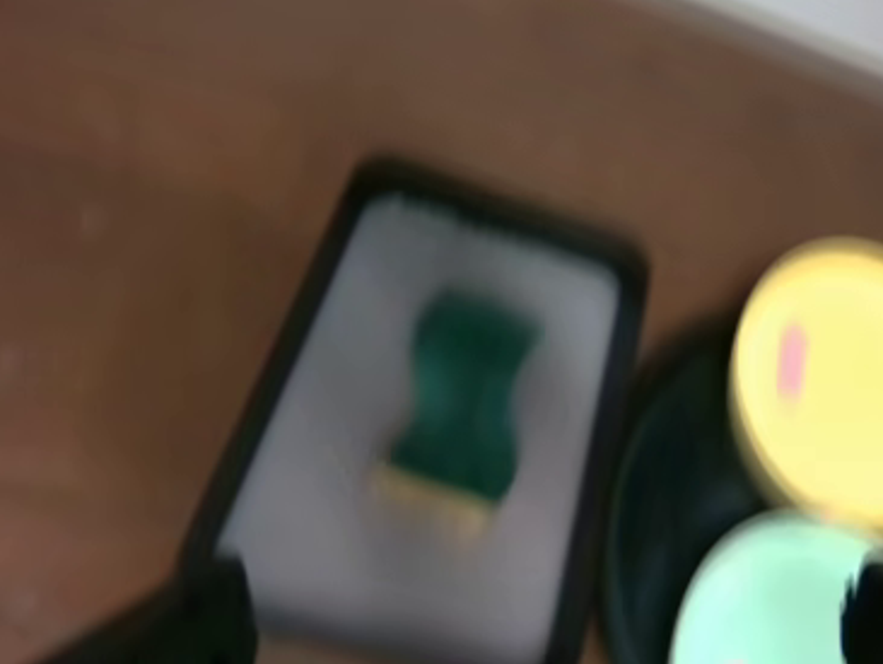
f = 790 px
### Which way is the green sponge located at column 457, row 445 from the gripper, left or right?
left

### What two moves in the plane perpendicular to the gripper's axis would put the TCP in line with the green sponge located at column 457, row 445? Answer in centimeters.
4.8 to the left / 16.5 down

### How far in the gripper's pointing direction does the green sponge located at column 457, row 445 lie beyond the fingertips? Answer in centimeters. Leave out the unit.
26.4

